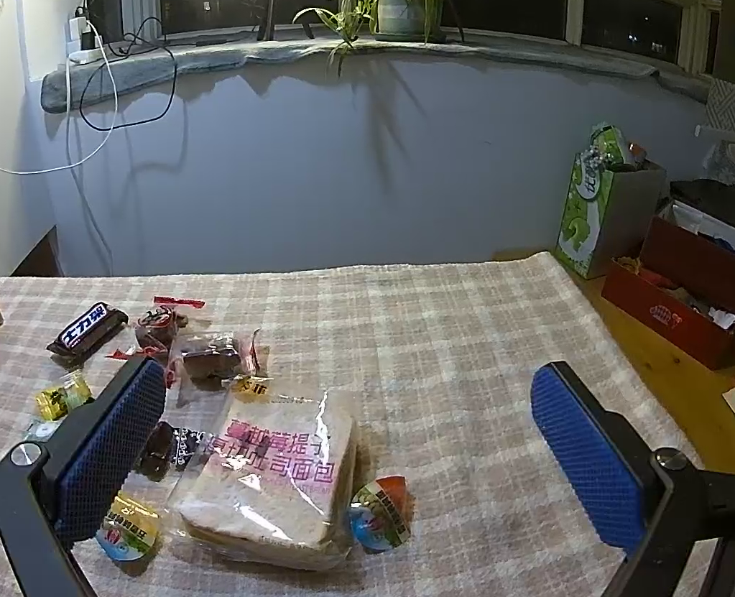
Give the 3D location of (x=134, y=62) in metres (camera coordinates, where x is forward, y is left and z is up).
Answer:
(0.627, 0.416, 0.409)

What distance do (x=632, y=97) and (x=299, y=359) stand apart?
0.907 meters

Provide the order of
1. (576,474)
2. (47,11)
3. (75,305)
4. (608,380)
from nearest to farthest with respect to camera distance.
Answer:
(576,474)
(608,380)
(75,305)
(47,11)

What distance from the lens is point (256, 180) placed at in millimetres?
798

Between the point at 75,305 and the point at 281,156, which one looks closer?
the point at 75,305

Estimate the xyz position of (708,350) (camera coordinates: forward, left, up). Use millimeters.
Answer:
(657, -646, -124)

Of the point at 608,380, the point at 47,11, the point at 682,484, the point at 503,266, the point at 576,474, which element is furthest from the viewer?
the point at 47,11

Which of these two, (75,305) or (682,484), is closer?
(682,484)

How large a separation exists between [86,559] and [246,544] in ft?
0.350

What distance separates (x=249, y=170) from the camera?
2.577 feet

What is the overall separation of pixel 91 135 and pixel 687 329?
1.211 m

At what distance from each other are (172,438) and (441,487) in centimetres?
17.8

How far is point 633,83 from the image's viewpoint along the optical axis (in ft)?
2.490

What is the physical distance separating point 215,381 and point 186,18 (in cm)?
144.0

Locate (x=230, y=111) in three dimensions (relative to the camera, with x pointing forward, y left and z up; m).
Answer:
(0.716, 0.245, 0.331)

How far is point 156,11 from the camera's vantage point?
1.142 metres

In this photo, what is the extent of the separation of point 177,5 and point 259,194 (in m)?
0.976

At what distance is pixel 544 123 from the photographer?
79.6 cm

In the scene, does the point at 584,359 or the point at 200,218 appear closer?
the point at 584,359

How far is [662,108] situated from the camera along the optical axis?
31.34 inches

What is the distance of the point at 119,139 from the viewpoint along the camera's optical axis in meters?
0.709

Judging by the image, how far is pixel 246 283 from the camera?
427 millimetres

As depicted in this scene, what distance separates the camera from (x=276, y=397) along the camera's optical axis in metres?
0.270
